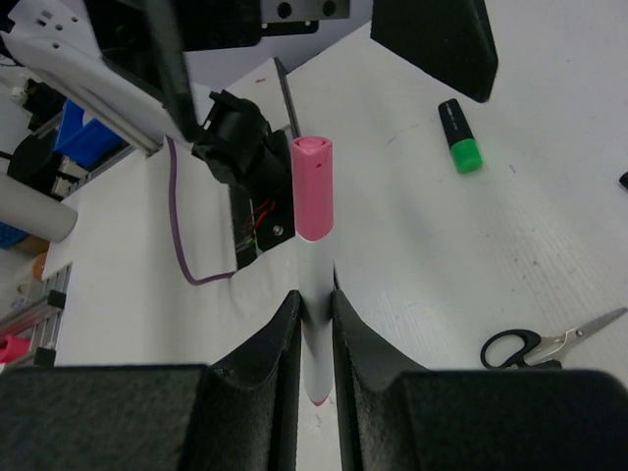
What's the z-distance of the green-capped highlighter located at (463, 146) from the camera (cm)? approx. 41.5 centimeters
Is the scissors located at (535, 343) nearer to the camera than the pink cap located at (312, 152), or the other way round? the pink cap
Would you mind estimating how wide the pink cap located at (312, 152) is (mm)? approx. 11 millimeters
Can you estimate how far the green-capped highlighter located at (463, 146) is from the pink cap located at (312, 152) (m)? approx. 0.352 meters
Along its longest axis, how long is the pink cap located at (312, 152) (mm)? approx. 32 millimeters
